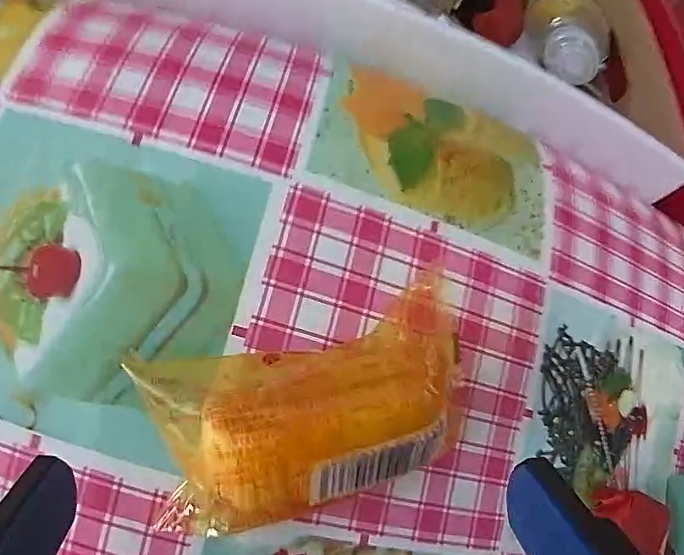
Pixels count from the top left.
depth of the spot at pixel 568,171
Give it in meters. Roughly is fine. 0.26
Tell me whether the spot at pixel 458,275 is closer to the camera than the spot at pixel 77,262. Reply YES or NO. NO
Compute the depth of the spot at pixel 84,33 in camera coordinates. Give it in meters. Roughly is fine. 0.19
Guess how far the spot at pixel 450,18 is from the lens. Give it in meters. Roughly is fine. 0.34
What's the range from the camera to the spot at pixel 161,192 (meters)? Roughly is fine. 0.18
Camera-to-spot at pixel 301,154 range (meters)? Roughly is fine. 0.20
